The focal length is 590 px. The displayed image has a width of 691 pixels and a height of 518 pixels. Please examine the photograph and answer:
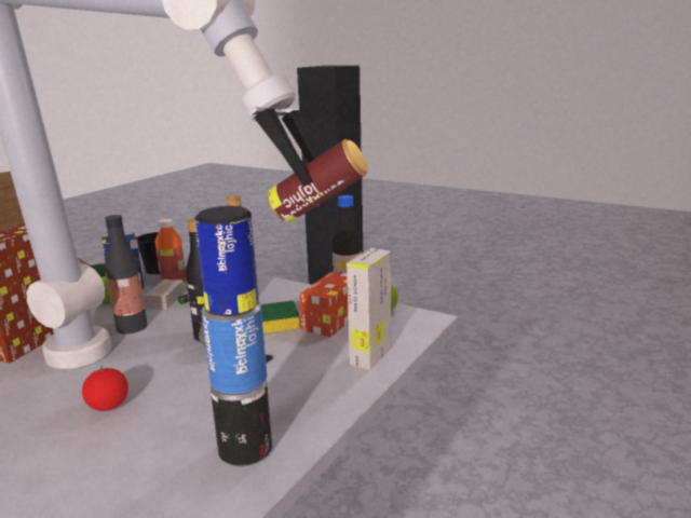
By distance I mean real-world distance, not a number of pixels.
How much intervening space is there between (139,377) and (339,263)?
445 millimetres

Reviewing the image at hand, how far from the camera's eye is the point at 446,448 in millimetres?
2086

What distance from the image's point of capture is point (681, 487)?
1.874 meters

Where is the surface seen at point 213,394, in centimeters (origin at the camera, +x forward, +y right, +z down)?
(76.0, -17.0, 17.4)

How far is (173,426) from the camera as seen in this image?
2.867 feet

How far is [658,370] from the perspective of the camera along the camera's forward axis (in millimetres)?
2526

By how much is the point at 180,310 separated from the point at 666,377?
2121mm

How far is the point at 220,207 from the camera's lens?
716 mm

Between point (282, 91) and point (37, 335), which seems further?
point (37, 335)

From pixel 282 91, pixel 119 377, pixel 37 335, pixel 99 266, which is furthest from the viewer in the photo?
pixel 99 266

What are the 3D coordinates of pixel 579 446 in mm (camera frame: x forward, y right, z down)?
(2076, 820, 657)

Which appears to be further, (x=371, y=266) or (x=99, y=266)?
(x=99, y=266)

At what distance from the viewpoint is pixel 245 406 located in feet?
2.469

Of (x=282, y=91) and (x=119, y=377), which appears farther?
(x=119, y=377)

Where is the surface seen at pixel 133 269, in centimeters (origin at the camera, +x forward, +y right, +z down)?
(113.4, -40.7, 2.0)

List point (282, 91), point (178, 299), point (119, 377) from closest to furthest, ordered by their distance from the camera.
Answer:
point (282, 91)
point (119, 377)
point (178, 299)

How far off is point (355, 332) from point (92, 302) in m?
0.473

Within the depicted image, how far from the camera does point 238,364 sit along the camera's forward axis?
732 mm

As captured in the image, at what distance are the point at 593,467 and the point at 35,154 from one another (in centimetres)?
188.1

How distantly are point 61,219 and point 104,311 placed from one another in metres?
0.331

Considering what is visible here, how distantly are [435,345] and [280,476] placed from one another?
44.7cm

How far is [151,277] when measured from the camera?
1.445 m

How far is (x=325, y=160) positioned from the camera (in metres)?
0.752
